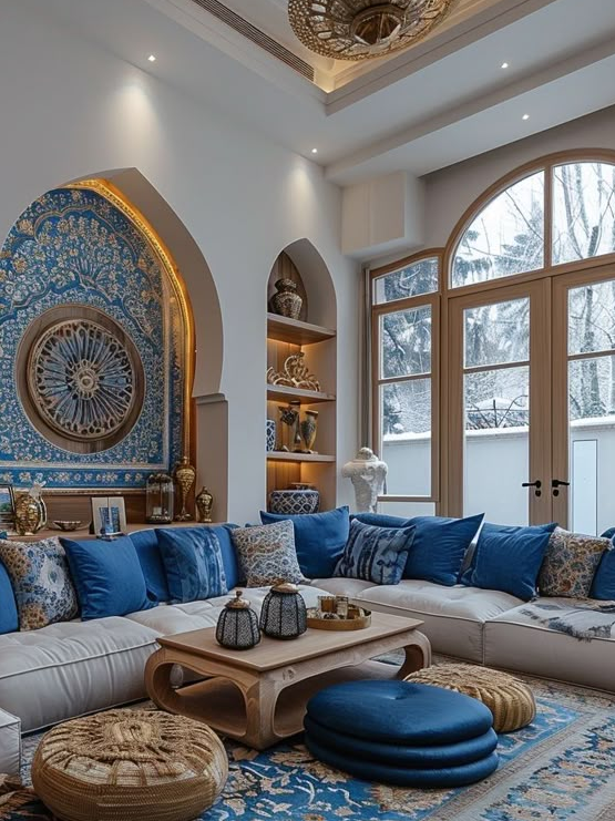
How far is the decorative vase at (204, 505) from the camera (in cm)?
493.0
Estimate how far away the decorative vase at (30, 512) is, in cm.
400.4
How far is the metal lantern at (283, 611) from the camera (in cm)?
302.3
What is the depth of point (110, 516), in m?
4.383
